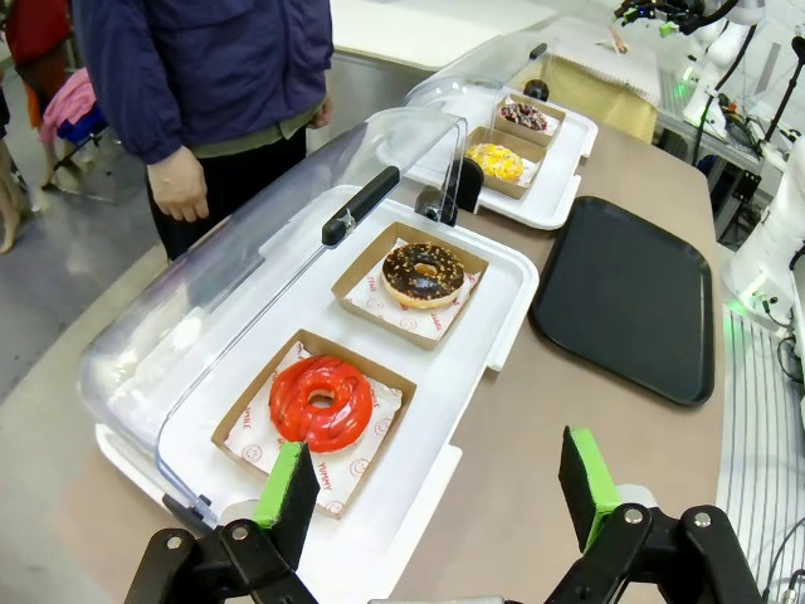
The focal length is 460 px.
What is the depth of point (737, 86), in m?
1.512
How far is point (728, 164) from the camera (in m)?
1.353
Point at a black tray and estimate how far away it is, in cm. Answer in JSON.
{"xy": [624, 296], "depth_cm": 56.8}
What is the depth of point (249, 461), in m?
0.375
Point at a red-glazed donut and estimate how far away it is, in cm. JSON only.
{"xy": [331, 428], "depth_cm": 37.2}
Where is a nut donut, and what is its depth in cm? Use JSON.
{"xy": [423, 273], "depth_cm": 51.6}
